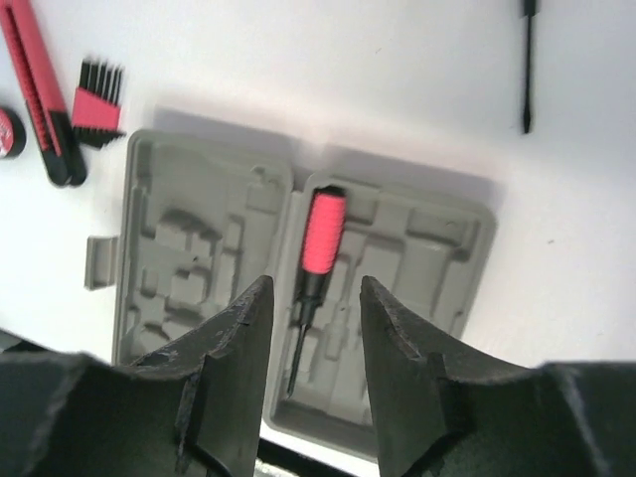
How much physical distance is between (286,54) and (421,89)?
0.093 m

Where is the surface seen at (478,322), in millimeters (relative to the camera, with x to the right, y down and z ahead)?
(111, 60, 273)

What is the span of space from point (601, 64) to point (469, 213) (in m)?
0.115

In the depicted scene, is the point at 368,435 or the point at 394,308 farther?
the point at 368,435

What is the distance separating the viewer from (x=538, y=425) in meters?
0.036

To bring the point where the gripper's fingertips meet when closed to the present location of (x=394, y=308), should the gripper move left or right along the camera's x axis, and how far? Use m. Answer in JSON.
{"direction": "right", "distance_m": 0.022}

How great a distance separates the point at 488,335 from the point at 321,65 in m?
0.219

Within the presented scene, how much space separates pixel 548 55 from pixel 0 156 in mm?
401

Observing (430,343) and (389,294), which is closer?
(430,343)

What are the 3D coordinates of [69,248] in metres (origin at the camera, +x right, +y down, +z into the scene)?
(-0.214, 0.009, 0.327)

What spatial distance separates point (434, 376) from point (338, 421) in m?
0.273

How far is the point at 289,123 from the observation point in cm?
26.9

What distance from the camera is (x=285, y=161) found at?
0.253 metres

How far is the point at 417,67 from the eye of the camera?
0.246 metres

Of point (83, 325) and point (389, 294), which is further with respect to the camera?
point (83, 325)

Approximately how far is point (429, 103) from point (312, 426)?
0.250 meters

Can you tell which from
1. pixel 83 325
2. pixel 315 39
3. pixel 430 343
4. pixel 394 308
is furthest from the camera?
pixel 83 325

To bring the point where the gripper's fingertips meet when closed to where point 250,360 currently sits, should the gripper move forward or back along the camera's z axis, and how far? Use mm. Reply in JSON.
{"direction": "back", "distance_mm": 56}

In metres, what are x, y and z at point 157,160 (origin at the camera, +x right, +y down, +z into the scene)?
(-0.122, -0.058, 0.287)

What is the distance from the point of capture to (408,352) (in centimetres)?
7.8

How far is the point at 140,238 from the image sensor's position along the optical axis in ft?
0.978

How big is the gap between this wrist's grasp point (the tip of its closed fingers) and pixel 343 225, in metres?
0.119

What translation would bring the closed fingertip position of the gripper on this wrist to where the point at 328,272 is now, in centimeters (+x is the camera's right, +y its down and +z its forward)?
(0.7, 0.7, 11.9)

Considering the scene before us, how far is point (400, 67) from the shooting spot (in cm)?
24.8

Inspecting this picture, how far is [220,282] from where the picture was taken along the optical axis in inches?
11.36

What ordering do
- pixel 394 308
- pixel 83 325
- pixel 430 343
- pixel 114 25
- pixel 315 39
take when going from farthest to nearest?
pixel 83 325 > pixel 114 25 > pixel 315 39 > pixel 394 308 > pixel 430 343

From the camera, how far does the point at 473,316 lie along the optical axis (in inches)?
10.75
